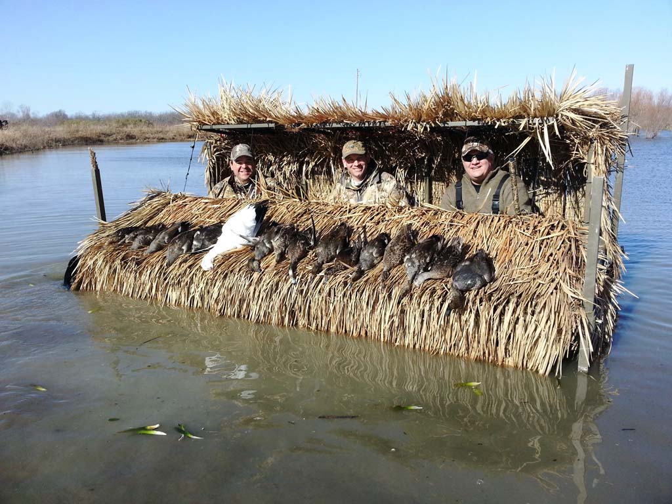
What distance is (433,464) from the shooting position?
3438 mm

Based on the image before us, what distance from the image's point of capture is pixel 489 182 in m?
6.20

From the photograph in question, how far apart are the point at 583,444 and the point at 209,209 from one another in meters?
5.34

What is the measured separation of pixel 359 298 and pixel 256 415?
174cm

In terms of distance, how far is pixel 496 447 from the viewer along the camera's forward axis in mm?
3633

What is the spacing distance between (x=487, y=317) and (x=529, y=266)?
0.66m

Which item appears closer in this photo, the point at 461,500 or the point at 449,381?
the point at 461,500

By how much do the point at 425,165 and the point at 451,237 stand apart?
8.42 ft

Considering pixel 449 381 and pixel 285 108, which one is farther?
pixel 285 108

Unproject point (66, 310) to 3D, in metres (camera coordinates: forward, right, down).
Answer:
(6.45, -3.33, 0.72)

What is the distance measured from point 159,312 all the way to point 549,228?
452 centimetres

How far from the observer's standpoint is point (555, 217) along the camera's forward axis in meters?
5.16

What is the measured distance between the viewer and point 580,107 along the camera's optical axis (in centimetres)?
485

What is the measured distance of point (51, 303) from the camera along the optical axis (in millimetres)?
6695

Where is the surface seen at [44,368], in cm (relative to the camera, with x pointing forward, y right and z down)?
(485, -271, 108)

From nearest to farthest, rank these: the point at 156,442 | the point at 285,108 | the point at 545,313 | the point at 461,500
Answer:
the point at 461,500
the point at 156,442
the point at 545,313
the point at 285,108

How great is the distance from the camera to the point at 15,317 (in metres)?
6.12

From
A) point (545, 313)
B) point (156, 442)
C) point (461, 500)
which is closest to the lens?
point (461, 500)

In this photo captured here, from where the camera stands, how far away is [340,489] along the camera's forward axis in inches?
127

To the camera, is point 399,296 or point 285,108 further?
point 285,108

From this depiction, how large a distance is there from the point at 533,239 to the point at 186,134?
47263 millimetres

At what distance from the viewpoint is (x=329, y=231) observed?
6039mm

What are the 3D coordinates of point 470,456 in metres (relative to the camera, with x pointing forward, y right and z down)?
(3.53, 0.91, 1.38)
